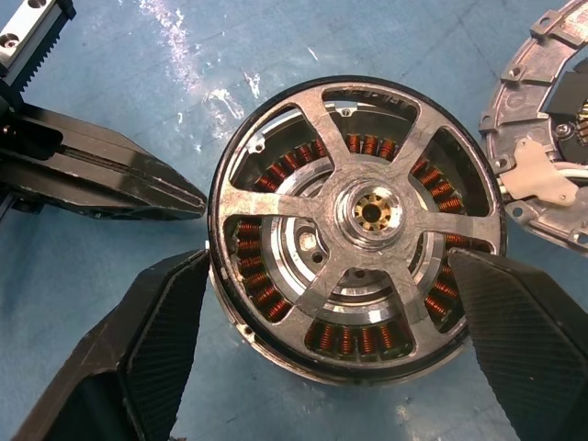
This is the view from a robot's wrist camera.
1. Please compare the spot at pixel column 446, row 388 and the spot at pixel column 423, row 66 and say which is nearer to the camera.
the spot at pixel column 446, row 388
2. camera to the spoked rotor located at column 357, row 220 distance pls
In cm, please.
approx. 11.4 centimetres
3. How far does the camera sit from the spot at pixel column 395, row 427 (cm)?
approx. 12.6 centimetres
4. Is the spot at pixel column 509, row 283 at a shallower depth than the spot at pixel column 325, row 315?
yes
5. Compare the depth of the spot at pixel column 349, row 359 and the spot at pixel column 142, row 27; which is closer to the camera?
the spot at pixel column 349, row 359
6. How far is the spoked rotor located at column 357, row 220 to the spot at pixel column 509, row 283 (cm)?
approx. 4.7 centimetres
